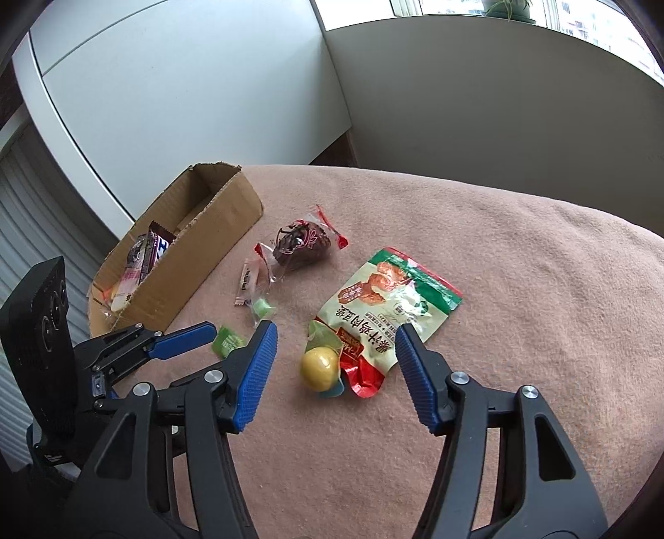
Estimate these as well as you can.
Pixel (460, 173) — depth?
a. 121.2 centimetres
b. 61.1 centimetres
b. 61.1 centimetres

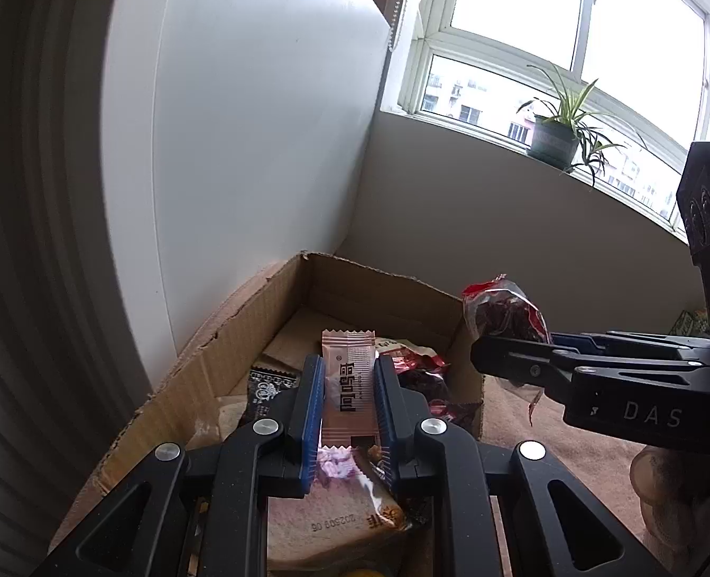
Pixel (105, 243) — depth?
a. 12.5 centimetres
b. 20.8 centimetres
a. 12.5 centimetres

